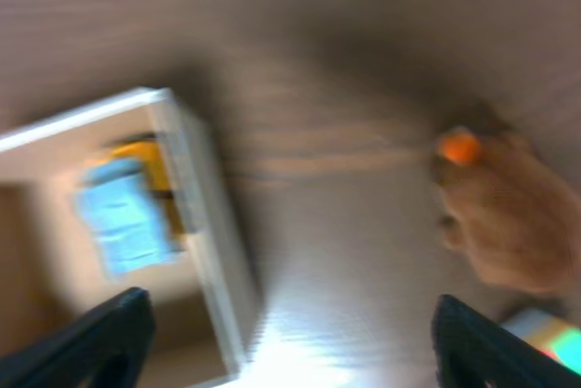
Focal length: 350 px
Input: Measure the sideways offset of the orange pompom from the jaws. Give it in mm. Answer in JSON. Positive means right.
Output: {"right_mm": 129}
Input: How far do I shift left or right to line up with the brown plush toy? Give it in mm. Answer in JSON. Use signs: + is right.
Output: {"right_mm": 165}
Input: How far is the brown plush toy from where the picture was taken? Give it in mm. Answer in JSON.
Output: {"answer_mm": 241}
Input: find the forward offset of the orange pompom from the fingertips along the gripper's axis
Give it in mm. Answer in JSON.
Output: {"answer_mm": 184}
